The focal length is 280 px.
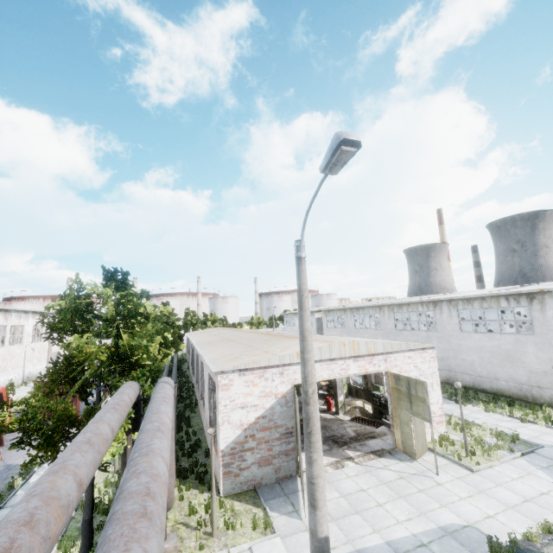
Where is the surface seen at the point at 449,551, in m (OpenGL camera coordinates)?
(5.15, -8.18, -8.22)

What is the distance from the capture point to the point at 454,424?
641 inches

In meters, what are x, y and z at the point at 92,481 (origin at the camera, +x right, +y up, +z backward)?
(-6.11, -6.83, -9.20)

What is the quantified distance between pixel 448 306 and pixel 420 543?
21.7m

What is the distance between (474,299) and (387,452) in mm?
16444

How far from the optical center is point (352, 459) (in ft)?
44.3

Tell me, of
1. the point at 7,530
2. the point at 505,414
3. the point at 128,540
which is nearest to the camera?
the point at 128,540

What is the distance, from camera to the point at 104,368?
10.8 m

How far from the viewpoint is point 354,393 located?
23.2 m

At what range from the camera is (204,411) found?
61.4 ft

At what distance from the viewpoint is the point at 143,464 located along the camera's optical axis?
3.52 m

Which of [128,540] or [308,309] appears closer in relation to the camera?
[128,540]

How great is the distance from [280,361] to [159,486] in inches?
388

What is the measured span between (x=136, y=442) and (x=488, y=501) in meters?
13.0

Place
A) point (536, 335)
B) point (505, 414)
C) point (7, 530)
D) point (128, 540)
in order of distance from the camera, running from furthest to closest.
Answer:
point (536, 335), point (505, 414), point (7, 530), point (128, 540)

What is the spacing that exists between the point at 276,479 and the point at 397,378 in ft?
24.6

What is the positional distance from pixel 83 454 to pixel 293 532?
8669mm

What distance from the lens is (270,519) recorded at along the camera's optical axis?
948 centimetres

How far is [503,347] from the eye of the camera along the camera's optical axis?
21625 millimetres

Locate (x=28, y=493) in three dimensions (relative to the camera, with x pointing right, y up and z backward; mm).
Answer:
(-2753, -2408, -3064)

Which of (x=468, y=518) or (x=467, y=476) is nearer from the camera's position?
(x=468, y=518)

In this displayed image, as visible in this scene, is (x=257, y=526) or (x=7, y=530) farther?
(x=257, y=526)

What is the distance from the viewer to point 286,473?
12.3 m
